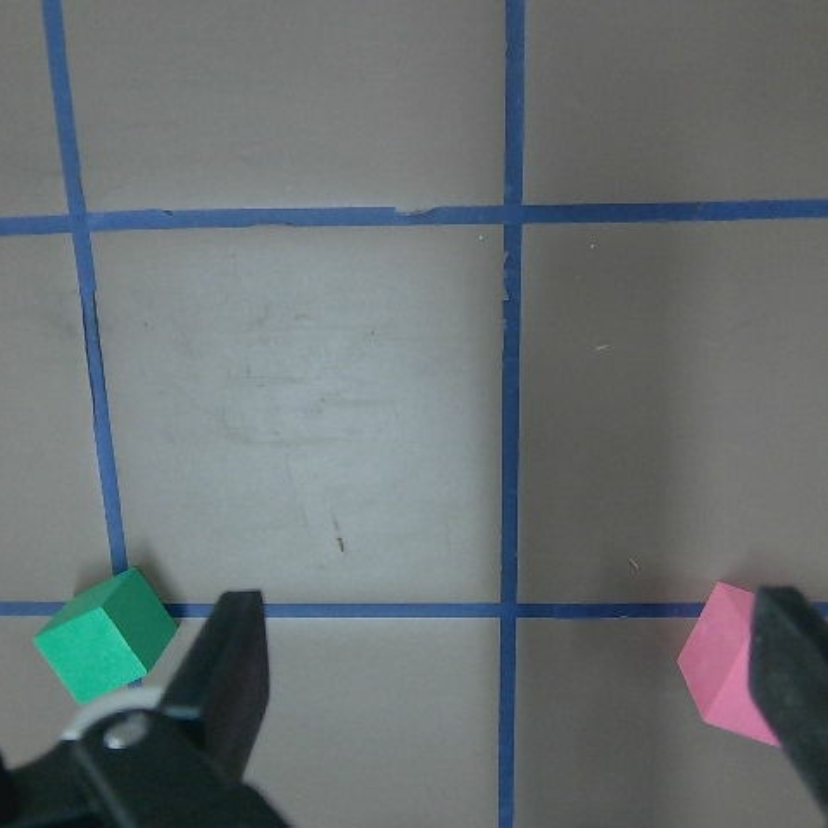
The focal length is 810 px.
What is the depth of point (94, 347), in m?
0.460
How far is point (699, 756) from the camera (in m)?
0.516
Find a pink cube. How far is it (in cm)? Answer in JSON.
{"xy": [713, 659], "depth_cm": 45.5}
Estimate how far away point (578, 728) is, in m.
0.513
